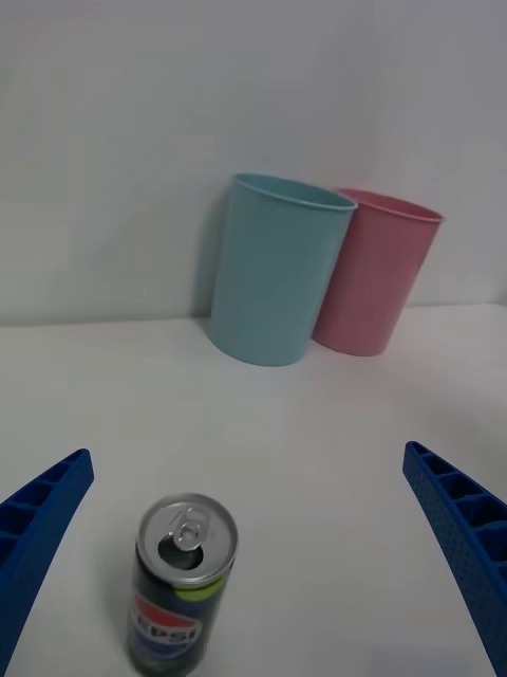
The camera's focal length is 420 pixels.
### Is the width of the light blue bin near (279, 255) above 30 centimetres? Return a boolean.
false

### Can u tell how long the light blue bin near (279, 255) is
~26.8 centimetres

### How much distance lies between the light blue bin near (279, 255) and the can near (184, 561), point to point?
~35.9 centimetres

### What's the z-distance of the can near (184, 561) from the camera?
~20.5 centimetres

